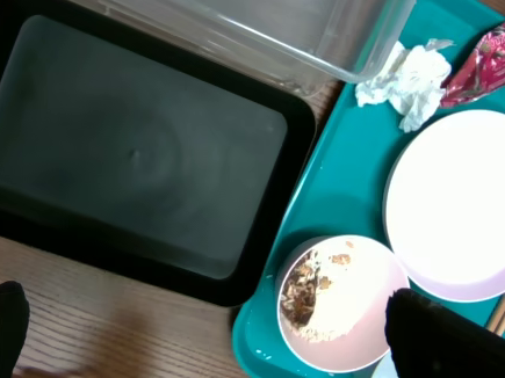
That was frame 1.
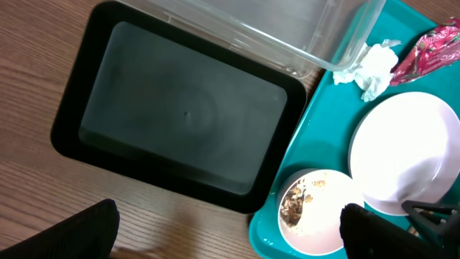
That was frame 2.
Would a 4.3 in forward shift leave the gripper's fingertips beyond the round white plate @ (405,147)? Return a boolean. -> false
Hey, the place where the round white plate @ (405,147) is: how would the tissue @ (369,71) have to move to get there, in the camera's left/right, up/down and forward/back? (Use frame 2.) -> right by 3.2 in; down by 4.1 in; forward by 1.7 in
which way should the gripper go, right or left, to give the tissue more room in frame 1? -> left
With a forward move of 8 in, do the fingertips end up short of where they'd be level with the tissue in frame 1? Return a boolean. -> true
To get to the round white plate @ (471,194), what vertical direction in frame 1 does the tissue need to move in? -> down
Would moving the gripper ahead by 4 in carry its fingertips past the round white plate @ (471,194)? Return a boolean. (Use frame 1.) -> false
